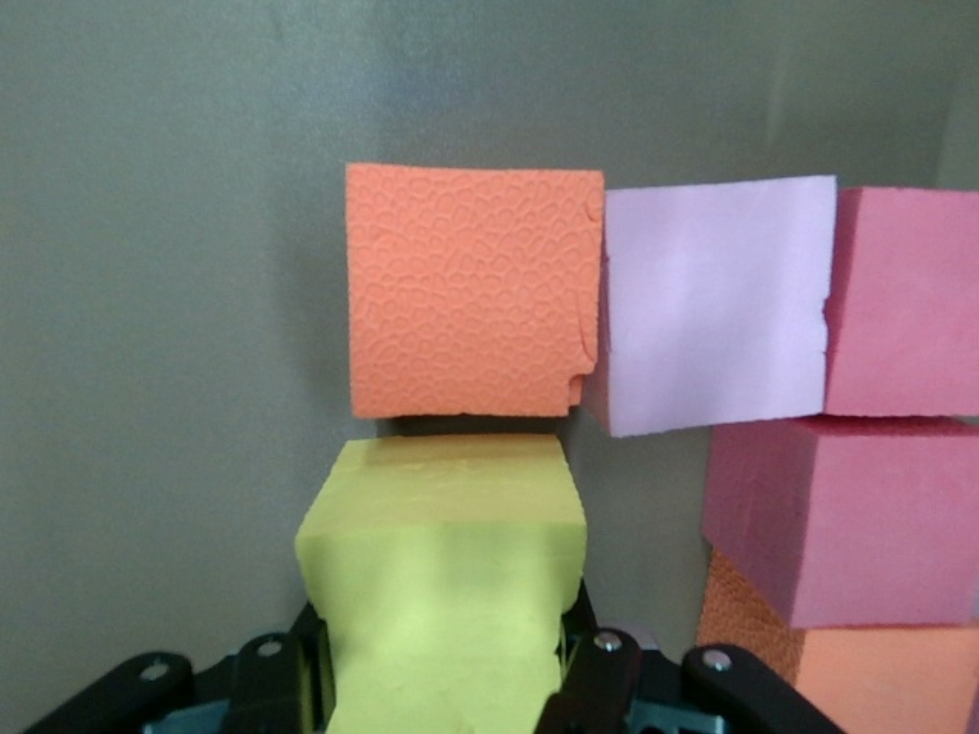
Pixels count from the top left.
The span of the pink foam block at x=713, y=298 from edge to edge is 2.2 inches.
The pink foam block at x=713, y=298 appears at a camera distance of 5.6 inches.
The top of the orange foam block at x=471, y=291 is 2.5 inches above the tabletop.
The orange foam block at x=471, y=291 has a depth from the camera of 5.4 inches.
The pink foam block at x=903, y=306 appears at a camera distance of 5.8 inches.
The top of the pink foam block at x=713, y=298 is 2.6 inches above the tabletop.
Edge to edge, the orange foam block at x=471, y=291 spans 2.3 inches.
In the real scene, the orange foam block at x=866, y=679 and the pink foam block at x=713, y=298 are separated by 5.3 inches, point to point.
